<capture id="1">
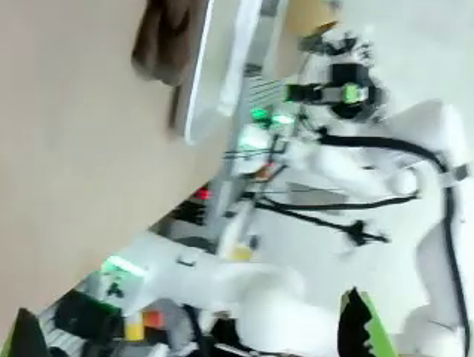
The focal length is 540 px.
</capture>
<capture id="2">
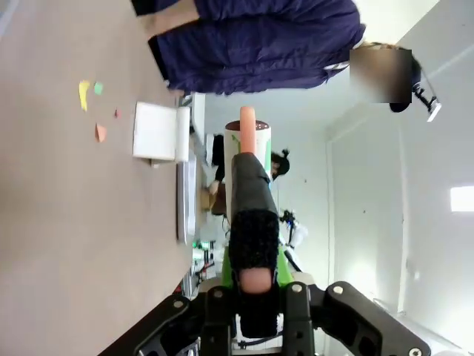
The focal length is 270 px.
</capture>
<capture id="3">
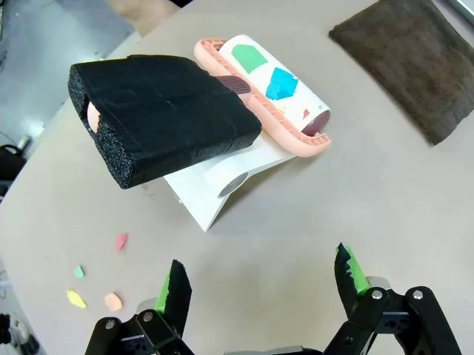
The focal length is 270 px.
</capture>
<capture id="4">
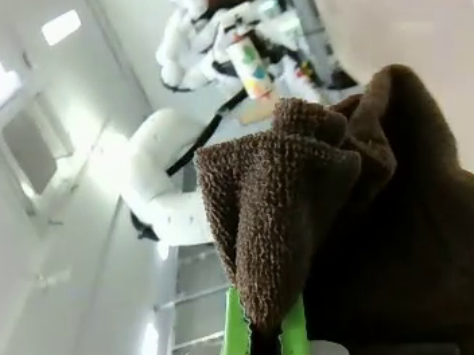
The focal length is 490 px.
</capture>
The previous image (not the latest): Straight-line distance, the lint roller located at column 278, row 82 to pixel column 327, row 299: 0.2 m.
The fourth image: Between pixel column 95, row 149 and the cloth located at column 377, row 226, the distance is 4.3 m.
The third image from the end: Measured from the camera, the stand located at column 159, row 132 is 0.5 m away.
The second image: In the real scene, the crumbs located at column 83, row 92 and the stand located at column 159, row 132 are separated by 0.2 m, point to point.
